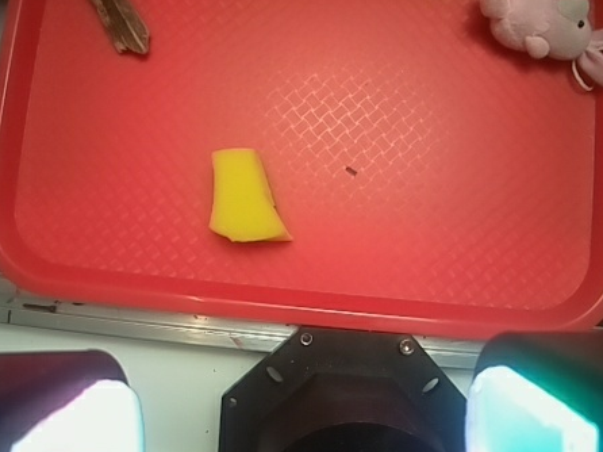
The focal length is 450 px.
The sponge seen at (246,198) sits 10.7 inches from the camera.
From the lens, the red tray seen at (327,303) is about 10.8 inches away.
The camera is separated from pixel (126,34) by 11.1 inches.
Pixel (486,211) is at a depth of 11.3 inches.
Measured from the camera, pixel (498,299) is 11.2 inches away.
